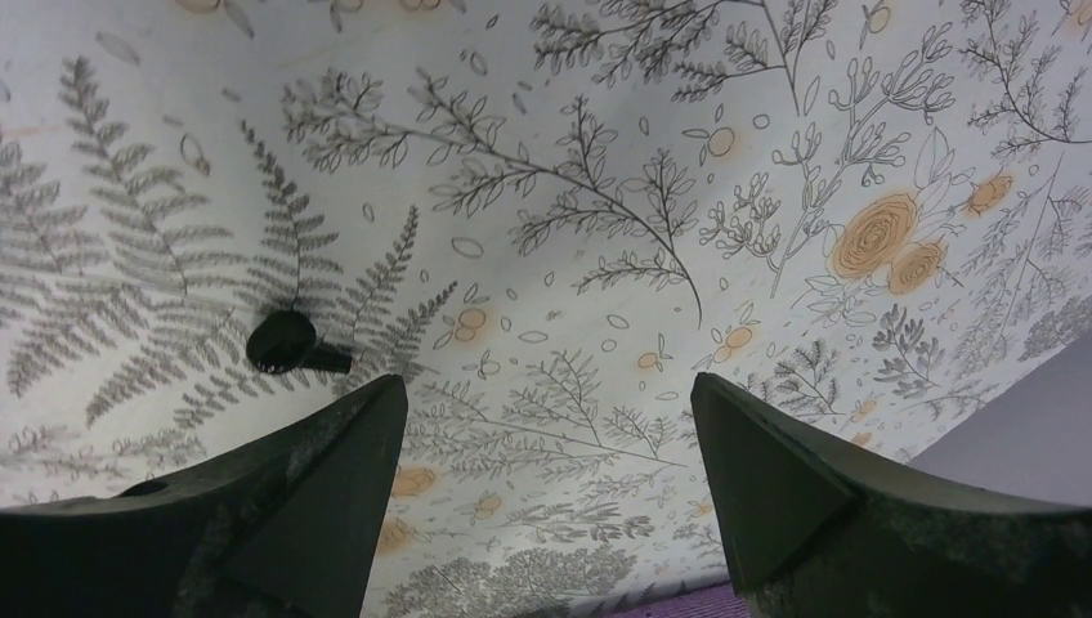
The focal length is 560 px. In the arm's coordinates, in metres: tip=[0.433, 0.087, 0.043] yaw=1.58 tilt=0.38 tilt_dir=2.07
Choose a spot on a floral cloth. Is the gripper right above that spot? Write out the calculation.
Floral cloth: pixel (578, 200)
Going straight down, the gripper lands at: (507, 298)
Gap right in the image ≈ 0.023 m
Gap up in the image ≈ 0.030 m
Image right, in the arm's axes = (cos(yaw), sin(yaw)) = (cos(1.58), sin(1.58)) = (-0.009, 1.000)
Image up, in the arm's axes = (-sin(yaw), cos(yaw)) = (-1.000, -0.009)
Move = gap right · image right + gap up · image up = 0.023 · (-0.009, 1.000) + 0.030 · (-1.000, -0.009) = (-0.030, 0.023) m
New position = tip + move = (0.433, 0.087) + (-0.030, 0.023) = (0.403, 0.110) m
Distance to move = √((-0.030)² + 0.023²) = 0.038 m
Lined up (within 0.02 m)? 0.038 ≥ 0.02, so no
